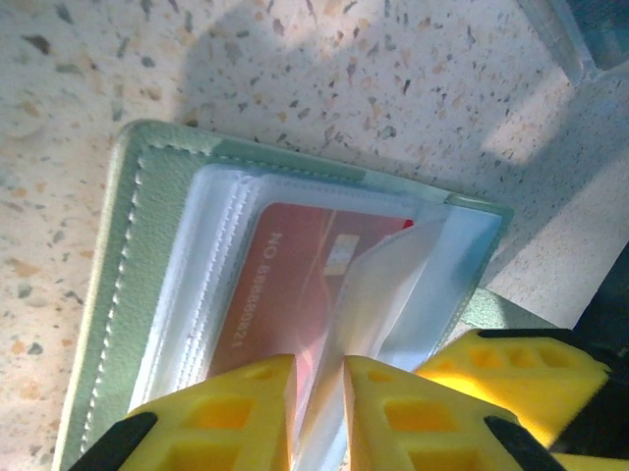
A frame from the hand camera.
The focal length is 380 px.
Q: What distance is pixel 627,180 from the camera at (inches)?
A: 12.5 in
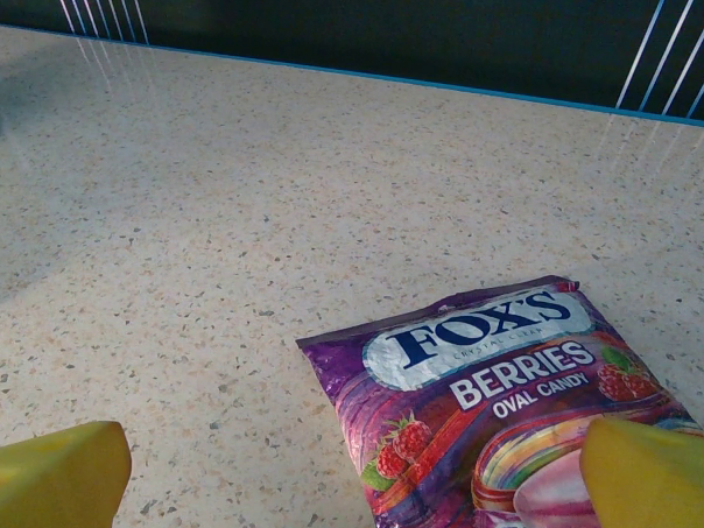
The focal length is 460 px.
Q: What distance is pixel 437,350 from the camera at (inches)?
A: 6.8 in
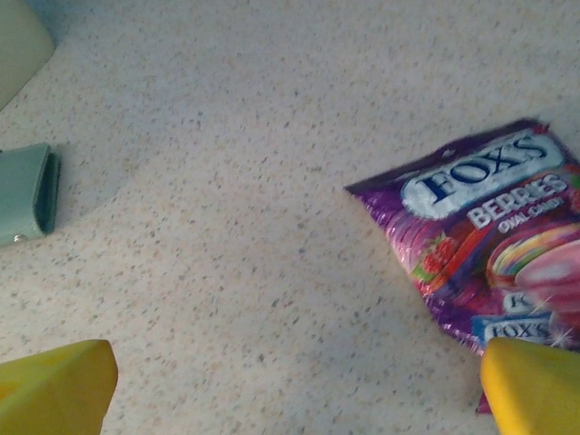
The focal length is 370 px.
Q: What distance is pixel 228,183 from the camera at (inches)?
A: 10.4 in
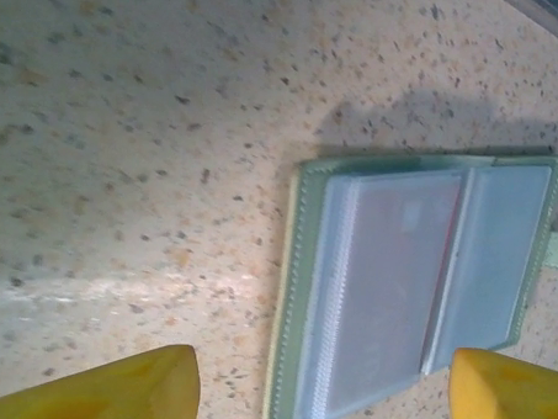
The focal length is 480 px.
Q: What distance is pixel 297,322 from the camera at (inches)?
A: 6.3 in
